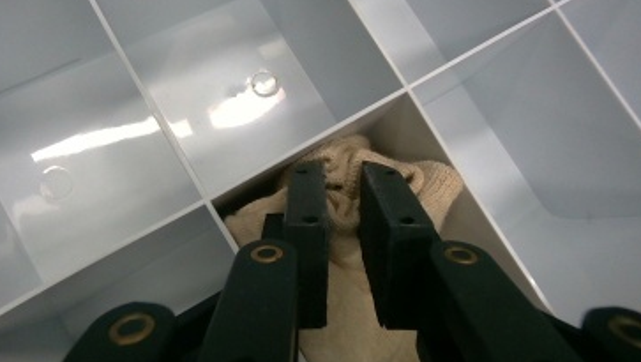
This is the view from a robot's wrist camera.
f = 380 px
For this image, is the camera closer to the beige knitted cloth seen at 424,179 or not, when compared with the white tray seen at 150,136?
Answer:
Yes
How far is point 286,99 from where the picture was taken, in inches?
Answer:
It's about 6.1 in away.
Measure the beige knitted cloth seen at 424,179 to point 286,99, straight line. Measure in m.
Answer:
Somewhere around 0.076 m.
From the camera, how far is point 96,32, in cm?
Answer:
I'd estimate 13.3 cm.
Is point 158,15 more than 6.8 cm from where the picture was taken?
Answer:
Yes
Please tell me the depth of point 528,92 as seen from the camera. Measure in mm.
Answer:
Looks like 145 mm.
